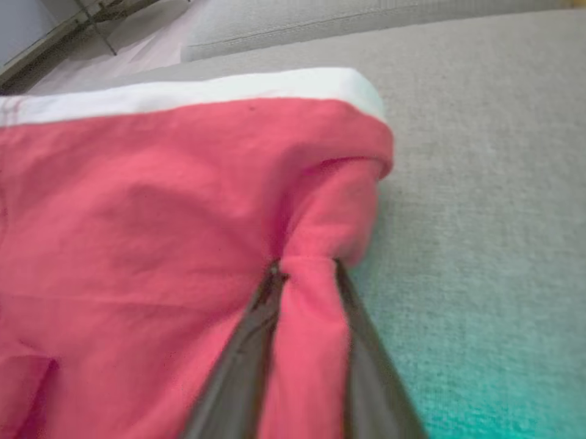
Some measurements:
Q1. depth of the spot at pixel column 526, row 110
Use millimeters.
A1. 126 millimeters.

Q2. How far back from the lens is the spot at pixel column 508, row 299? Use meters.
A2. 0.084 meters.

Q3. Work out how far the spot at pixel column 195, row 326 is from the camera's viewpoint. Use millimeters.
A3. 84 millimeters.

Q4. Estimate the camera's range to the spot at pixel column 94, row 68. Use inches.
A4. 71.0 inches.

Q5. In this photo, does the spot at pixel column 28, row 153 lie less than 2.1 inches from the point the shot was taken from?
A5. No.

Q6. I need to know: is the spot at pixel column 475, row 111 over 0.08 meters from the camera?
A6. Yes.

